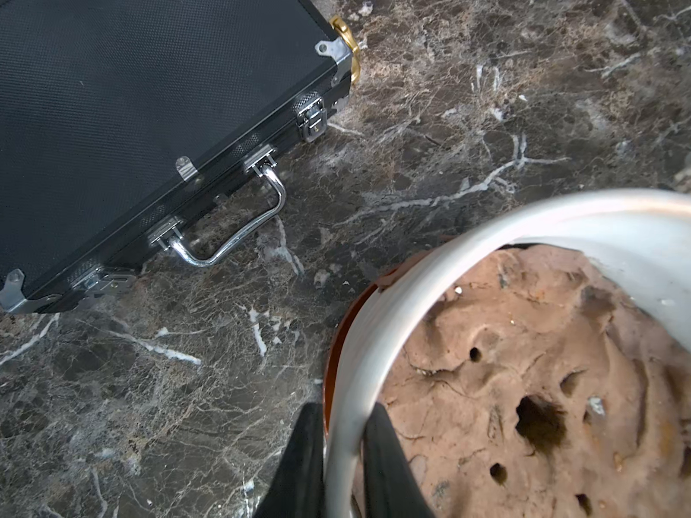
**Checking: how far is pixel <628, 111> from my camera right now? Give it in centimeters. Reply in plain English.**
Along the camera's viewing axis, pixel <628, 111> is 27.6 centimetres out.

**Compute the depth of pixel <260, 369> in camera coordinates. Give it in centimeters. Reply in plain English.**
The range from the camera to pixel <260, 369> is 24.8 centimetres.

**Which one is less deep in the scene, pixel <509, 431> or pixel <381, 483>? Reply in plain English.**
Depth-wise, of pixel <509, 431> and pixel <381, 483>, the nearer is pixel <381, 483>.

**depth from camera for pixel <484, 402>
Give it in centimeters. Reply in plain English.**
The camera sees pixel <484, 402> at a depth of 13.0 centimetres.

